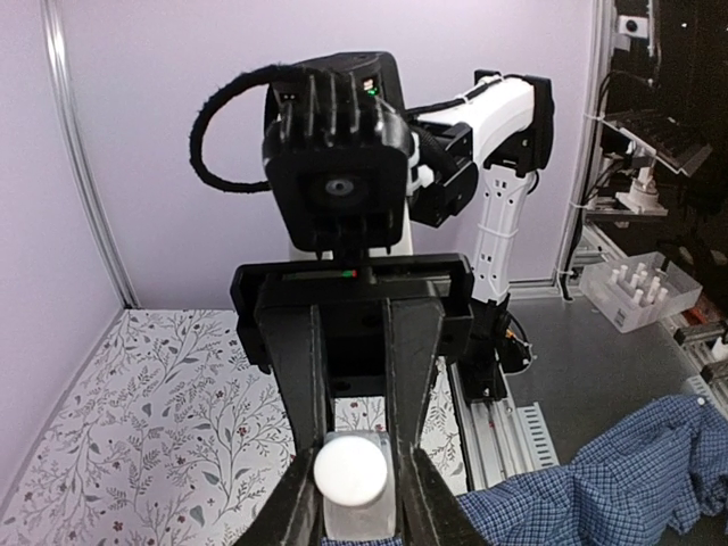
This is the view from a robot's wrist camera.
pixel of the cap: (350, 471)
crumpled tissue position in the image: not found
